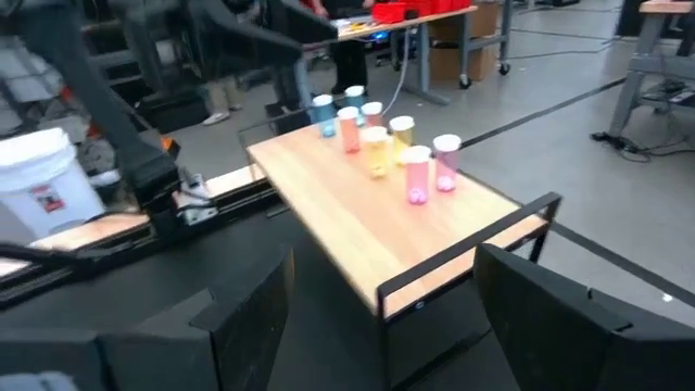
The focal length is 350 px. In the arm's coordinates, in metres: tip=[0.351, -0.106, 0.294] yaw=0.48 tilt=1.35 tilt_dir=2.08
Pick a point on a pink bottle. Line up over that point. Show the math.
Pink bottle: at (447, 142)
Spot straight below the gripper: below the picture
Gap right in the picture ≈ 0.085 m
Gap up in the picture ≈ 0.270 m
Picture right, in the arm's axes = (cos(yaw), sin(yaw)) = (cos(0.48), sin(0.48)) = (0.887, 0.462)
Picture up, in the arm's axes = (-sin(yaw), cos(yaw)) = (-0.462, 0.887)
Move = gap right × picture right + gap up × picture up = 0.085 × (0.887, 0.462) + 0.270 × (-0.462, 0.887) = (-0.049, 0.279) m
Target = tip + move = (0.351, -0.106) + (-0.049, 0.279) = (0.302, 0.173) m
Distance to move = √((-0.049)² + 0.279²) = 0.283 m
Lined up before the move (within 0.02 m)? 0.283 ≥ 0.02, so no
